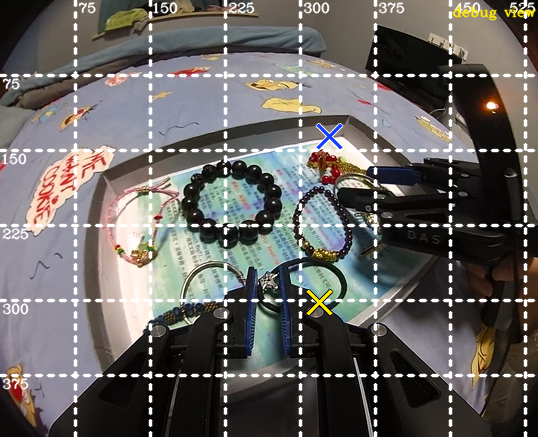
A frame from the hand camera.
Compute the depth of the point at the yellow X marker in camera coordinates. 12.6cm
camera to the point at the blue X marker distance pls 24.0cm
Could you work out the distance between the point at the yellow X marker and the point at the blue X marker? 20.3cm
